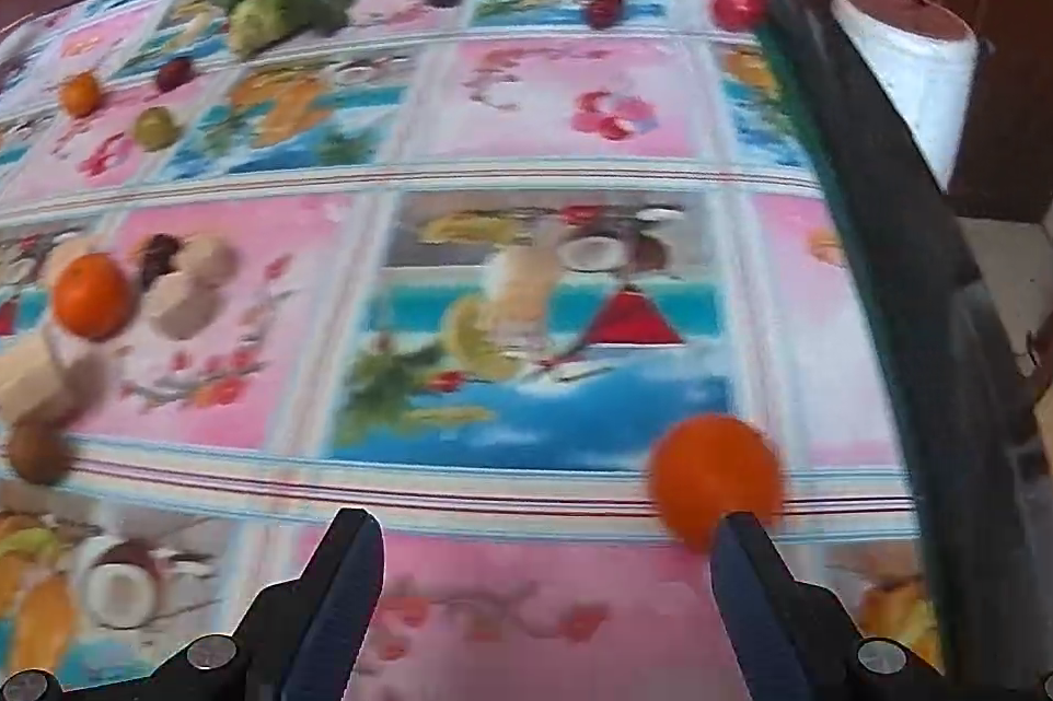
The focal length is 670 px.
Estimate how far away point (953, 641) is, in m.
0.141
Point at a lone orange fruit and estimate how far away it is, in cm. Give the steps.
Position in the image: (715, 477)
Edges: (651, 506), (777, 451)
Span in pixels = √((777 - 651)² + (506 - 451)²) = 137 px
Physical span ≈ 3.4 cm
Distance from the camera = focal length · physical span / span in pixels = 670 · 3.4 / 137 = 16.6 cm
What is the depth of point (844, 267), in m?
0.232
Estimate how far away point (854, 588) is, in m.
0.156
